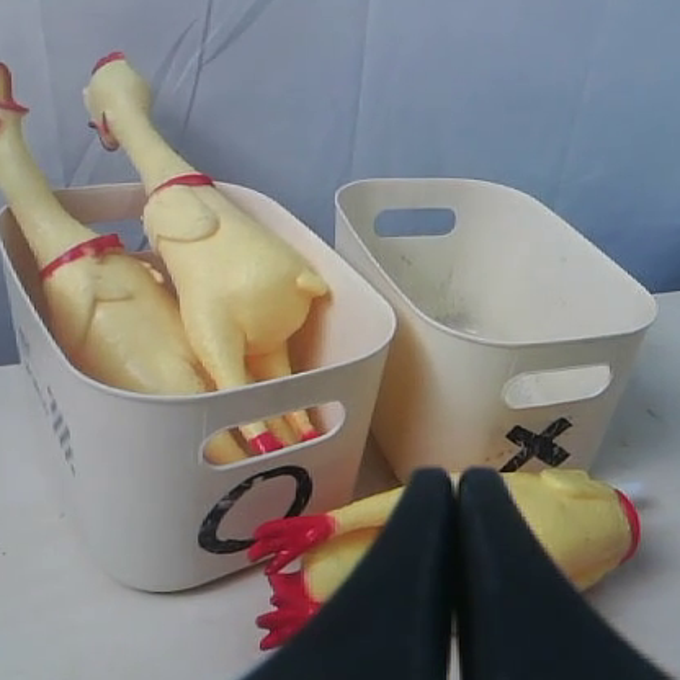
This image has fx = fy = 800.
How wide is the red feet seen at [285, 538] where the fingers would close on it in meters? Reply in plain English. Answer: The width across the red feet seen at [285, 538] works out to 0.021m.
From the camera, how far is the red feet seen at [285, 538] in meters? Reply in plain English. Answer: Relative to the camera, the red feet seen at [285, 538] sits at a depth of 0.428m.
